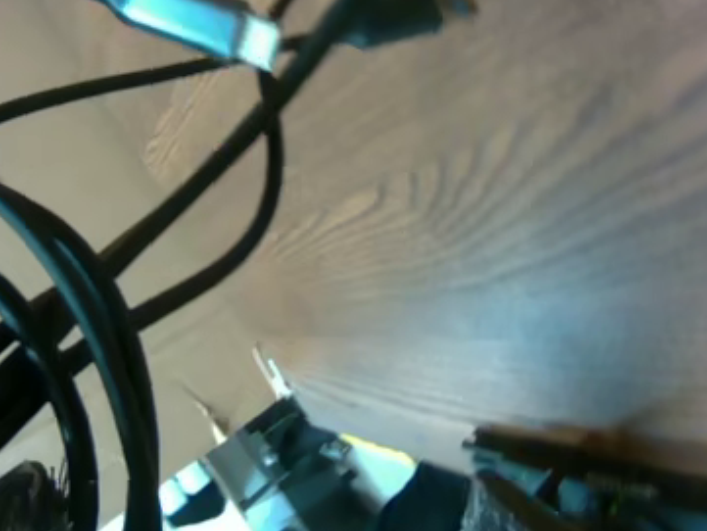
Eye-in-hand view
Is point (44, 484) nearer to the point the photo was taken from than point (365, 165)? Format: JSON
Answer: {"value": true}
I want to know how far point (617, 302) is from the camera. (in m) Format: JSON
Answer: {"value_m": 0.325}
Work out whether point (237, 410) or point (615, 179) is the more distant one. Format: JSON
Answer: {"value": "point (237, 410)"}
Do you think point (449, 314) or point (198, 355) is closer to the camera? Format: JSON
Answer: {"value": "point (449, 314)"}
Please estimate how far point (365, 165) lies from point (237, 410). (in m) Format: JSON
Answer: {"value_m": 0.529}
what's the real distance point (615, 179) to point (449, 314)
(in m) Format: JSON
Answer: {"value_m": 0.182}
